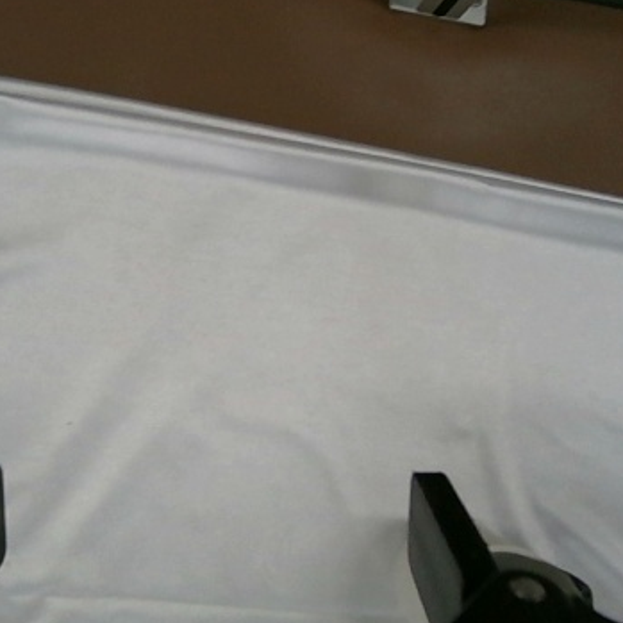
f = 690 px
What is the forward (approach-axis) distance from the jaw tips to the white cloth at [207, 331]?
34.9 centimeters

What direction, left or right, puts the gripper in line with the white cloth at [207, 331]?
Left

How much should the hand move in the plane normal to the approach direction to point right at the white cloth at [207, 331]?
2.3 centimeters left, then 3.5 centimeters down

